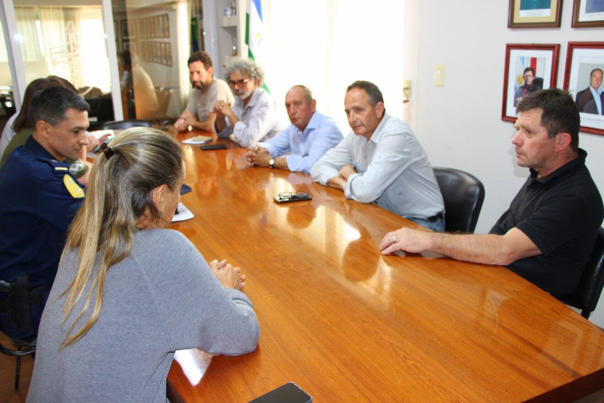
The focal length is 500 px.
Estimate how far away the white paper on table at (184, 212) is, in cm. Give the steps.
Endpoints: (173, 216), (194, 216)
Physical size ≈ 9.8 cm
Apparent size = 194 − 173 = 21 px
Depth = focal length × physical size ÷ apparent size = 500 × 9.8 ÷ 21 = 233.3 cm
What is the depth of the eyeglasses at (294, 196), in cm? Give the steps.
Endpoints: (274, 197), (311, 197)
Physical size ≈ 18.4 cm
Apparent size = 311 − 274 = 37 px
Depth = focal length × physical size ÷ apparent size = 500 × 18.4 ÷ 37 = 248.6 cm
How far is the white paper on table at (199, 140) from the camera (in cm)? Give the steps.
Endpoints: (182, 140), (211, 140)
Physical size ≈ 24.6 cm
Apparent size = 211 − 182 = 29 px
Depth = focal length × physical size ÷ apparent size = 500 × 24.6 ÷ 29 = 424.1 cm
